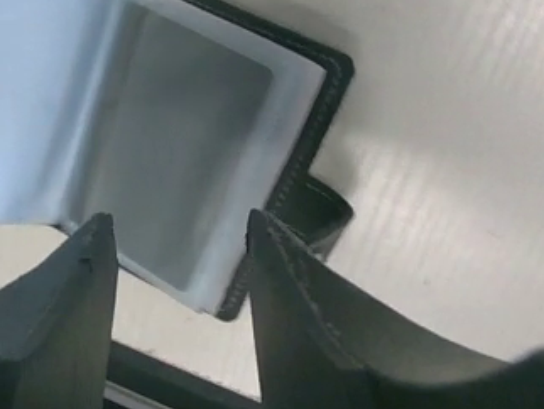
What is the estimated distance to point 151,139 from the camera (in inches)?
8.53

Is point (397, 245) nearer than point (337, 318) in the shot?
No

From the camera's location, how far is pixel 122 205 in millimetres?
229

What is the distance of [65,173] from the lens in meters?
0.23

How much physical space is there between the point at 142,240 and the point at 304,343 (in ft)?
0.52

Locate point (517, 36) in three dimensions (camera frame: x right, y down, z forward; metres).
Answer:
(0.070, -0.049, 0.197)

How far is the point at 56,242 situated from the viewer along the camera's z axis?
0.25 meters

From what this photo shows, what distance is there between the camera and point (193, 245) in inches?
9.07

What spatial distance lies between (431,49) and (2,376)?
0.17 m

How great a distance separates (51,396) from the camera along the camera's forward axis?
7.9cm

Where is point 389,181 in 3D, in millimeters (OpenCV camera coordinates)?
(37, -8, 219)

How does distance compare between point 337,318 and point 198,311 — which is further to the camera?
point 198,311

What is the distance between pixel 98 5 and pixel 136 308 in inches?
4.60

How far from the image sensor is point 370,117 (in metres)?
0.21

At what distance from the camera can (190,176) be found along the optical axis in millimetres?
219

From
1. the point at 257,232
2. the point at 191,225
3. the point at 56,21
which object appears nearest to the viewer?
the point at 257,232

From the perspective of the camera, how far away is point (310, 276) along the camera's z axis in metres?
0.11

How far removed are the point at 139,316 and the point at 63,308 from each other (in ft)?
0.56

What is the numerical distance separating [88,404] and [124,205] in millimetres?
127

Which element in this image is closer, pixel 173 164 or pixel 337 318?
pixel 337 318

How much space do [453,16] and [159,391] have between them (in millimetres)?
177

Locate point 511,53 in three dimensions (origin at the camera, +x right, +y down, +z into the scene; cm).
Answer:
(6.9, -4.5, 19.9)

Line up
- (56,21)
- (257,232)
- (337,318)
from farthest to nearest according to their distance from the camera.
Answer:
(56,21) → (257,232) → (337,318)
